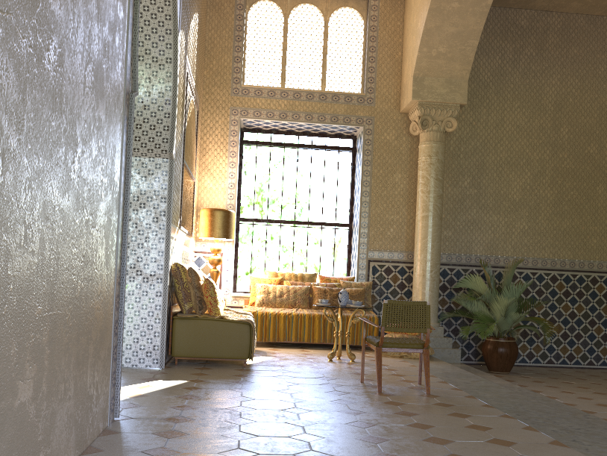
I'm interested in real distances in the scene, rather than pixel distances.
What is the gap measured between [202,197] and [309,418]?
893 cm

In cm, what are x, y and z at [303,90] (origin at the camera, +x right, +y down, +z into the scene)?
(1, -309, 1522)

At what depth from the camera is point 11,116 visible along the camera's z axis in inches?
131

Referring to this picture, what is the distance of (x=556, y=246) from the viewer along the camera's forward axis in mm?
15454

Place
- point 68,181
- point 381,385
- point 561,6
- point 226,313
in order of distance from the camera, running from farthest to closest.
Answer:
1. point 561,6
2. point 226,313
3. point 381,385
4. point 68,181

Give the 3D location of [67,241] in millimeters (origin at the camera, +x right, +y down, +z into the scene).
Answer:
(-1563, 91, 4389)

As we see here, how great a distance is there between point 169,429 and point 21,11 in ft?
12.5

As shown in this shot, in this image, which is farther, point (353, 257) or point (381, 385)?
point (353, 257)

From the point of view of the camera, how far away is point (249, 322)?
10.1 m

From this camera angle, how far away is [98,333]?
5.40 metres

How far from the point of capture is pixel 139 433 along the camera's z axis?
5689 millimetres

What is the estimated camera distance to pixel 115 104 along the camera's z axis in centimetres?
578

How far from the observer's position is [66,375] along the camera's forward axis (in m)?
4.46

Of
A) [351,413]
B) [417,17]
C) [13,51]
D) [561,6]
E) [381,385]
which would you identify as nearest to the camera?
[13,51]

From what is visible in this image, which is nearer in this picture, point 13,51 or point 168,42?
point 13,51

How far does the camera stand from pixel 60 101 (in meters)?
4.15

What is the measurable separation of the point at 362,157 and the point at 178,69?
19.7 ft

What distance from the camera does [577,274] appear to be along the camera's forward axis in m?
15.5

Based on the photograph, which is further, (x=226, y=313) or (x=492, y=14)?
(x=492, y=14)

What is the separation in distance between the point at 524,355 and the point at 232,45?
32.1ft

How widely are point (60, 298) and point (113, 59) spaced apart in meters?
2.32

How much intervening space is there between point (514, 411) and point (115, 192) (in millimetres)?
5049

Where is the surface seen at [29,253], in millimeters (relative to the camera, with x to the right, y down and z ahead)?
(-1504, 141, 3637)
